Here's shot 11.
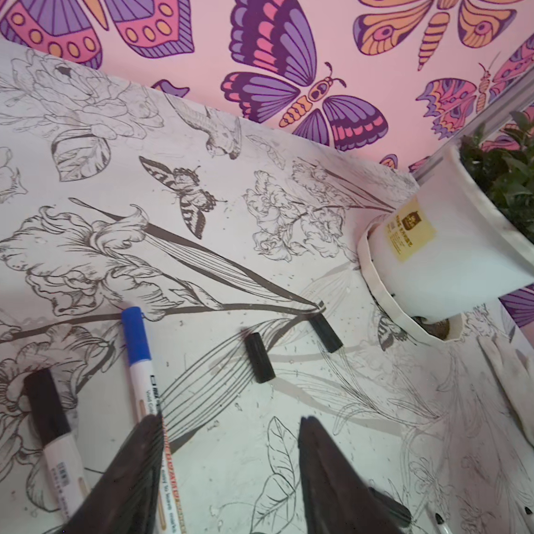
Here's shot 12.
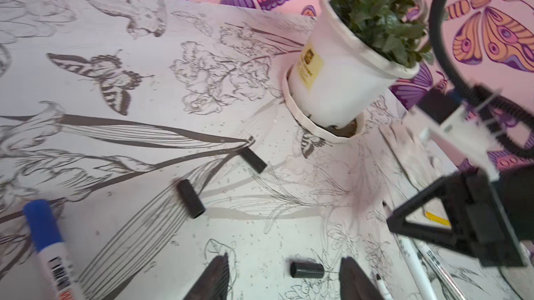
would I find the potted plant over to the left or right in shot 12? Right
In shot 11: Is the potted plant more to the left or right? Right
